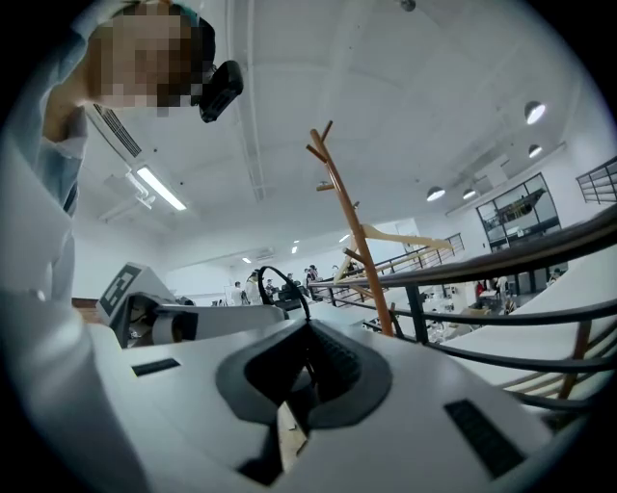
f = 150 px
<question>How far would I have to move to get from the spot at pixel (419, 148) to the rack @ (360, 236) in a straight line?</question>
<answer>4.13 m</answer>
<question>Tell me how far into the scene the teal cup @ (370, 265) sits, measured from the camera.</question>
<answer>I can't answer that: there isn't a teal cup in the photo.</answer>
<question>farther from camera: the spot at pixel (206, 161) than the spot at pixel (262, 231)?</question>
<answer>No</answer>
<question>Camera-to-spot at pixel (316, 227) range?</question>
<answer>It's roughly 3.56 m from the lens.</answer>
